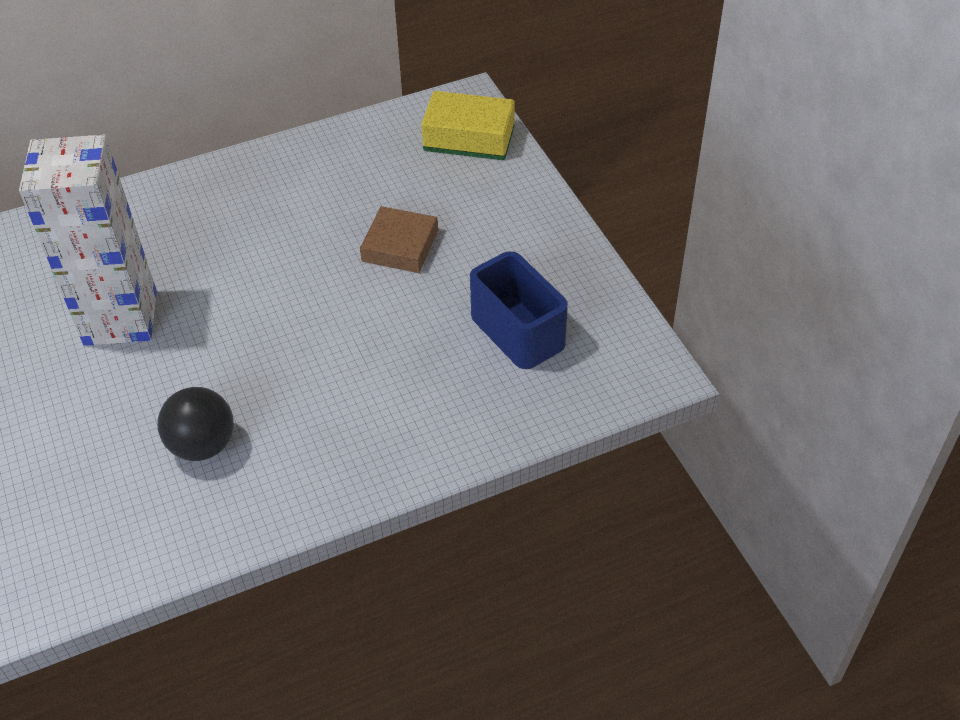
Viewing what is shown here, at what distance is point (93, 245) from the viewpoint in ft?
3.601

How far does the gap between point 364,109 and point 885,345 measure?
2.247ft

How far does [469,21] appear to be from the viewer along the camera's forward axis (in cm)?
308.9

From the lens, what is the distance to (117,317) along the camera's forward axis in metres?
1.172

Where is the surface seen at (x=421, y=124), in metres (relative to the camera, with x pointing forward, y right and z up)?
(1.348, -0.065, 0.260)

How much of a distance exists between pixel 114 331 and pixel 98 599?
0.285 metres

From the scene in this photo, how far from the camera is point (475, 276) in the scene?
3.836ft

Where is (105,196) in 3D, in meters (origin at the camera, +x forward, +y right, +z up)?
(1.070, -0.328, 0.143)

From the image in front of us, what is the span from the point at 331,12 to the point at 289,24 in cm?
6.3

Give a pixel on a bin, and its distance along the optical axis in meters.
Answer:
(524, 304), 1.216 meters

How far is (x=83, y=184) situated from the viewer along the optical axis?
1044mm

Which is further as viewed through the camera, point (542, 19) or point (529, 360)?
point (542, 19)

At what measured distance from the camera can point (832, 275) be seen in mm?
1533

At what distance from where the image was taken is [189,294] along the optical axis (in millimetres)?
1242

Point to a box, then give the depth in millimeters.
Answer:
[399, 239], 1256 millimeters

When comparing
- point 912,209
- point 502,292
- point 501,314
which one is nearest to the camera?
point 501,314

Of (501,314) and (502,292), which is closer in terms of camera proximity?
(501,314)

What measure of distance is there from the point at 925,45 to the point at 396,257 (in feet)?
1.889

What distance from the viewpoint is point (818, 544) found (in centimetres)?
181.2
